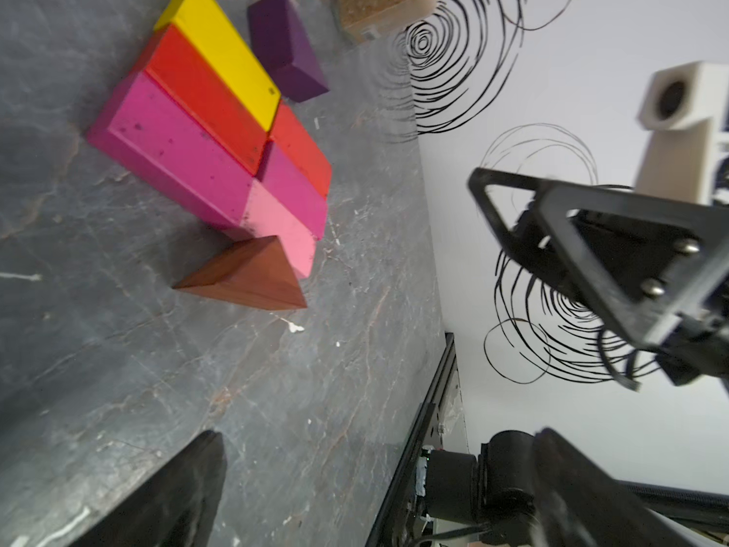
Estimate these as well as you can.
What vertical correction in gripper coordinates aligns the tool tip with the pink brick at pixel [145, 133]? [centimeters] 7.2 centimetres up.
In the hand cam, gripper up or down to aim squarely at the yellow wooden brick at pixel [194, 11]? Up.
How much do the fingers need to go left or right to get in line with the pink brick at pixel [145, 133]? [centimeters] 8.4 centimetres to the left.
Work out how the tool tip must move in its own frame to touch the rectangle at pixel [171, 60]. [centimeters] 8.2 centimetres to the left, then 9.5 centimetres up, then 9.0 centimetres forward.
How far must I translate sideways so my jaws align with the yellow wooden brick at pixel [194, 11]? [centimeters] 8.0 centimetres to the left.
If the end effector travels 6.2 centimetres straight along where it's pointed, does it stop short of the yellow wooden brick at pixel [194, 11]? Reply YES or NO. YES.
